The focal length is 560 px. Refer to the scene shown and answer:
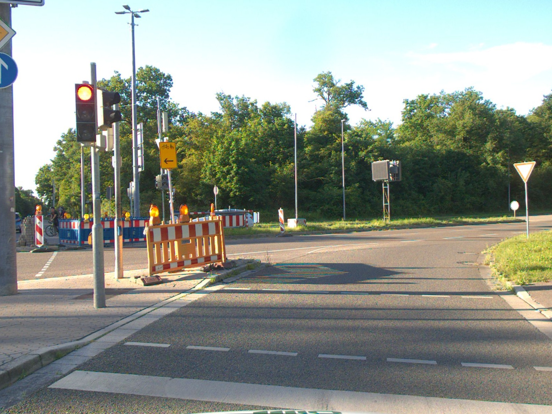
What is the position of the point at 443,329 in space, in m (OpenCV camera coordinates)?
(2.09, 1.46, 7.00)

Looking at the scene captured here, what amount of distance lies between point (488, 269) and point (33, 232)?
15405mm

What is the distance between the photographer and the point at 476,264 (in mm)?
14100

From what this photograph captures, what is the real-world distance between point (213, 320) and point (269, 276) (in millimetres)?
4280

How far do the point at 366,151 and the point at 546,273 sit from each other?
56.2m

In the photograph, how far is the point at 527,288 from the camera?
9816 mm

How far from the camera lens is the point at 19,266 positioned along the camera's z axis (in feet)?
48.4

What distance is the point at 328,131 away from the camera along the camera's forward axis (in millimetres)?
68410

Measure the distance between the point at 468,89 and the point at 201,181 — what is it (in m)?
43.6

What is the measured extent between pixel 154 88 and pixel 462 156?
138 feet

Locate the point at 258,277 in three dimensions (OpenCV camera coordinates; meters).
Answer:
(-0.36, 1.39, 11.56)

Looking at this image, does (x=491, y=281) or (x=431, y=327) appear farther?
(x=491, y=281)

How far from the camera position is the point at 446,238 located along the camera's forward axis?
2398cm

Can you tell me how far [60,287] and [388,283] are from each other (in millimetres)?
6262

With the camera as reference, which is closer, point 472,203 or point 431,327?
point 431,327

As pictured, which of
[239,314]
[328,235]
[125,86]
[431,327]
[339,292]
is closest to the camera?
[431,327]

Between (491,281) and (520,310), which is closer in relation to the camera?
(520,310)

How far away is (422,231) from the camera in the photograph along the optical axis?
2984cm

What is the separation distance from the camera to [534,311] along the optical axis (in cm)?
820

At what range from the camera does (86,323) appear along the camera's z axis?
7.14 meters

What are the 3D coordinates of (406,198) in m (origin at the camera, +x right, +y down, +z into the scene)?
(16.10, -1.05, 68.83)

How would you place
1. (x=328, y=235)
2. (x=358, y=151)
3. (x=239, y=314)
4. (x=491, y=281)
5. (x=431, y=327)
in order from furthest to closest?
1. (x=358, y=151)
2. (x=328, y=235)
3. (x=491, y=281)
4. (x=239, y=314)
5. (x=431, y=327)

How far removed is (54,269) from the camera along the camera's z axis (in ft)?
45.7
